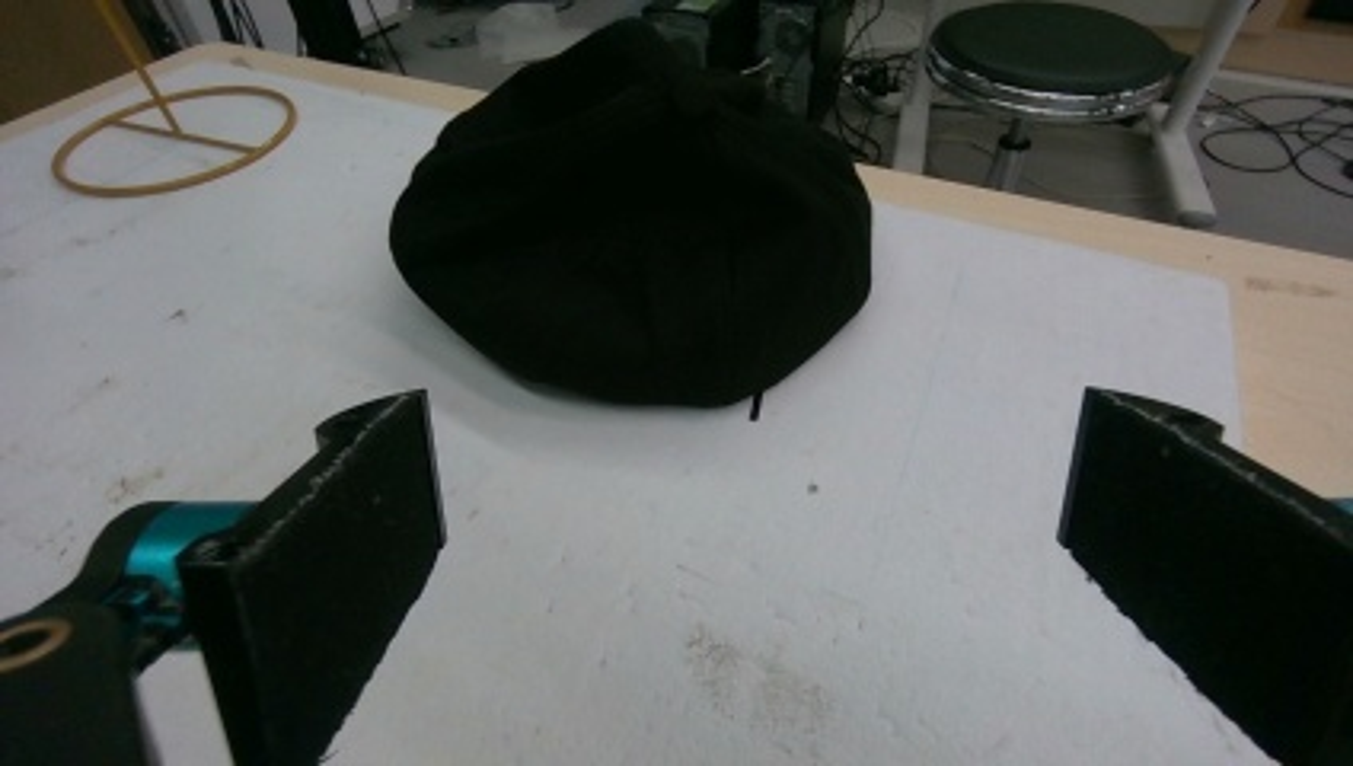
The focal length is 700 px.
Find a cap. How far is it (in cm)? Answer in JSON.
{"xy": [639, 218], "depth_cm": 28.9}
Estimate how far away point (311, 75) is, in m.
0.610
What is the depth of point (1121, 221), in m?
0.405
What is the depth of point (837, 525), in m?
0.261
